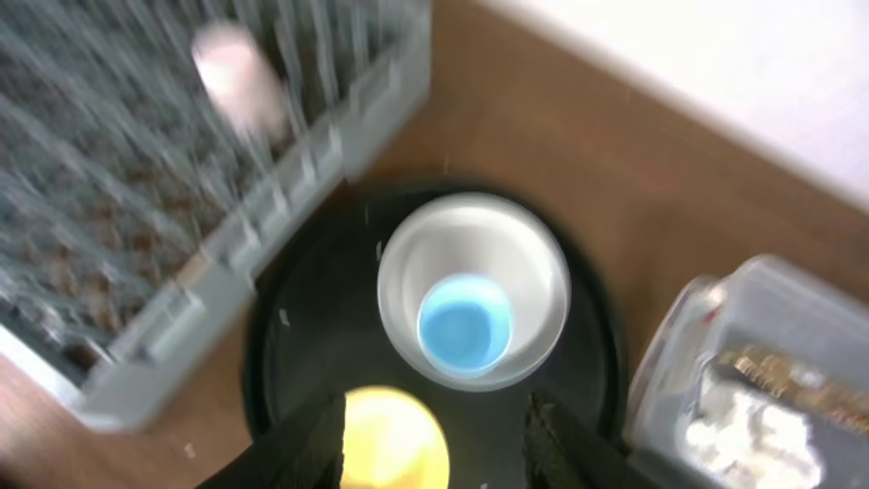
how far is the yellow bowl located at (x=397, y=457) away from the gripper tips
Answer in a sentence.

The fingertips are 34.0 centimeters from the yellow bowl.

left/right distance from the fingertips to the round tray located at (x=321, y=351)
Tell me briefly.

About 10.8 centimeters to the left.

How far is the light-blue cup laterally from where the fingertips are? Tell me briefly.

About 3.4 centimeters to the right, I think.

